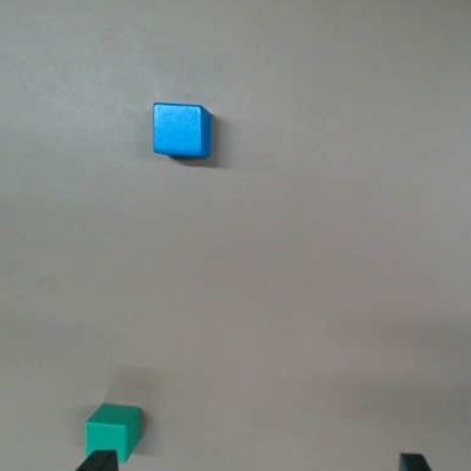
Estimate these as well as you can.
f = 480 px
Distance from the fingertips to the blue block: 40cm.
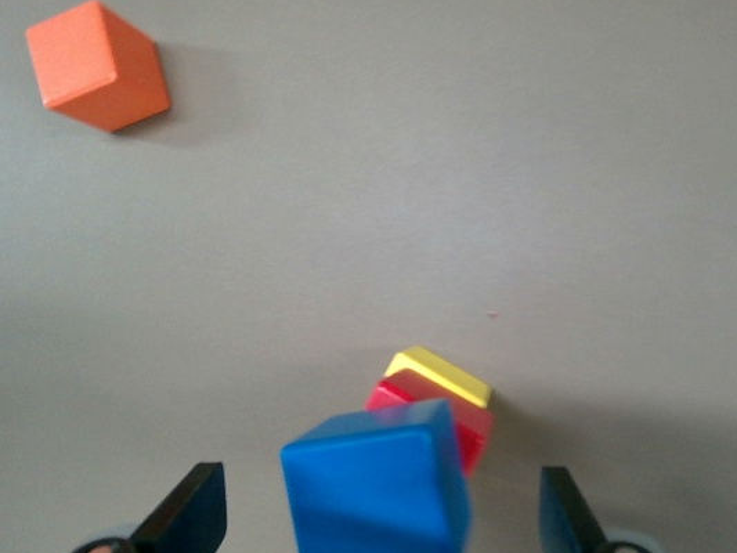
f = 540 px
Distance from the fingertips to the blue cube at pixel (376, 513): 1cm.
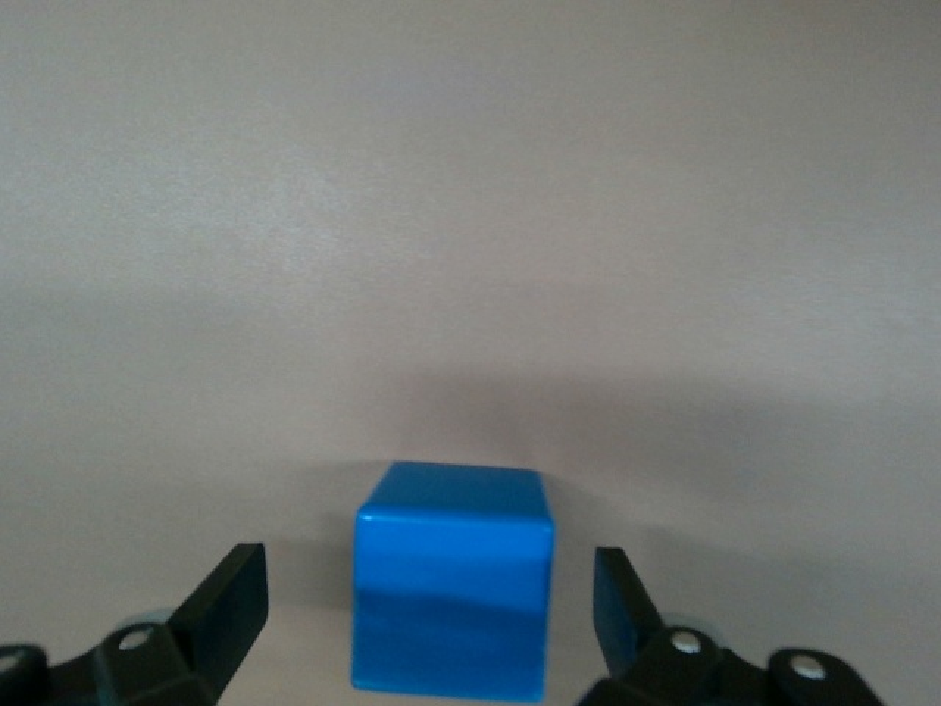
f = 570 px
Distance from the fingertips to the blue block at pixel (452, 578): 2cm.
